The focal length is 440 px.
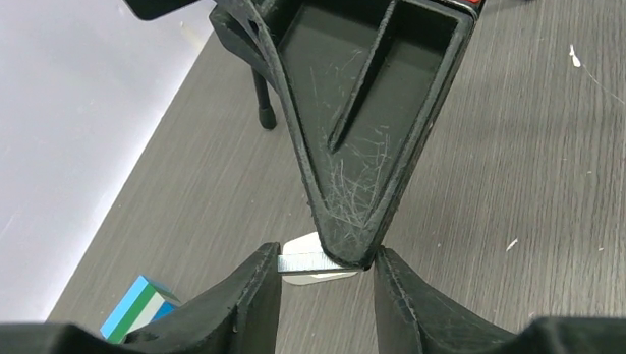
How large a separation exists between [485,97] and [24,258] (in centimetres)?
55.9

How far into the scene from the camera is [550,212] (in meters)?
0.28

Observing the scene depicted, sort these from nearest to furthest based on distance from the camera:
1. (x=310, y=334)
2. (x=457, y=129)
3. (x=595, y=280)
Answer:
1. (x=595, y=280)
2. (x=310, y=334)
3. (x=457, y=129)

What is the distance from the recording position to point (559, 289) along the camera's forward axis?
0.26 meters

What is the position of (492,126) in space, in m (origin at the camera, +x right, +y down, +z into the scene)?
(0.145, -0.041, 0.351)

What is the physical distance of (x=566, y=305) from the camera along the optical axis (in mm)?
248

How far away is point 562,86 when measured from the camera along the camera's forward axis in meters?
0.34

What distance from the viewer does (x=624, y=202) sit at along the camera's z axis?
26.3 centimetres

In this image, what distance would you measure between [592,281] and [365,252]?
20.0 cm

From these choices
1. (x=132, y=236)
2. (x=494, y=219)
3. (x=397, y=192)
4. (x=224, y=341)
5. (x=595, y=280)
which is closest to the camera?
(x=224, y=341)

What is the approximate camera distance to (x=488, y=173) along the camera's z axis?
32.8 centimetres

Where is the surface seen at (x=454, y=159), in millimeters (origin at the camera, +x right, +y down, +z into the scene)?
(115, -14, 353)

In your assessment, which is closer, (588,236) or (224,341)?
(224,341)

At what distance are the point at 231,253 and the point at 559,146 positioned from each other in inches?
11.90

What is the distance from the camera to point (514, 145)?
0.33 metres

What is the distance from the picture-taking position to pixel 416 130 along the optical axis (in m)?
0.13

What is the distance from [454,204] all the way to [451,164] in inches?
1.54

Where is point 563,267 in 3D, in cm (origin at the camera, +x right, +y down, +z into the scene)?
(15.5, 5.6, 26.1)

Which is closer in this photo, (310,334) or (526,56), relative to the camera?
(310,334)

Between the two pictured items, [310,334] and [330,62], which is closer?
[330,62]

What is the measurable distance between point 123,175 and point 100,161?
0.127ft

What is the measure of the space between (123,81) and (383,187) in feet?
2.05

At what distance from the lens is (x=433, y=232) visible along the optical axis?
32.5cm
